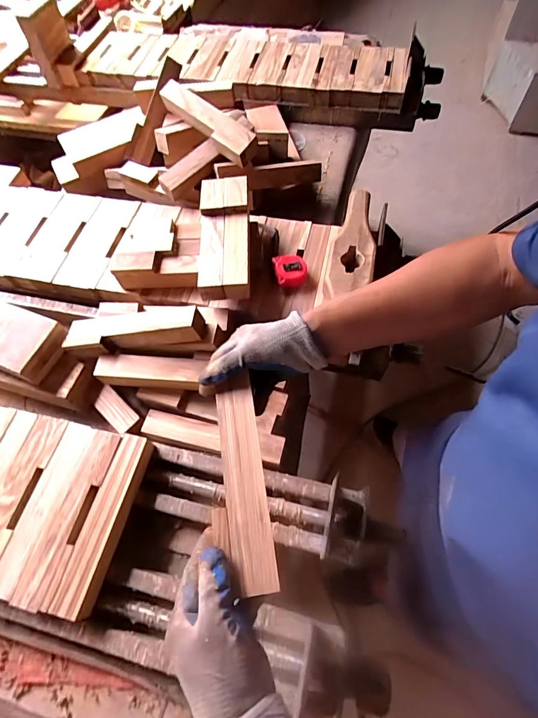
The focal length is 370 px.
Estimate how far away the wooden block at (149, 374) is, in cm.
67.7
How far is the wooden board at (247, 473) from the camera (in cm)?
39.7
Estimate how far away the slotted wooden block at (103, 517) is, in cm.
56.2
